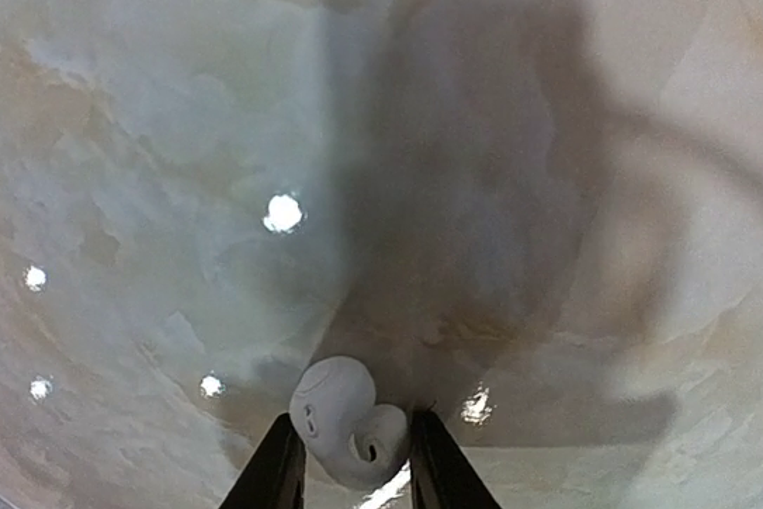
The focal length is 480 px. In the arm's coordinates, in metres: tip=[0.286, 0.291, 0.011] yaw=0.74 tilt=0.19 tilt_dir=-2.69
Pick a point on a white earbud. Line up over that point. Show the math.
White earbud: at (356, 435)
Spot straight below the gripper: (356, 433)
Error right in the image ≈ 0.001 m
Error up in the image ≈ 0.007 m
Image right, in the arm's axes = (cos(yaw), sin(yaw)) = (cos(0.74), sin(0.74)) = (0.738, 0.674)
Image up, in the arm's axes = (-sin(yaw), cos(yaw)) = (-0.674, 0.738)
Move = error right · image right + error up · image up = 0.001 · (0.738, 0.674) + 0.007 · (-0.674, 0.738) = (-0.004, 0.006) m
Goal = tip + move = (0.286, 0.291) + (-0.004, 0.006) = (0.282, 0.297) m
Distance to move = √((-0.004)² + 0.006²) = 0.007 m
Lined up before moving (within 0.02 m)? 0.007 < 0.02, so yes
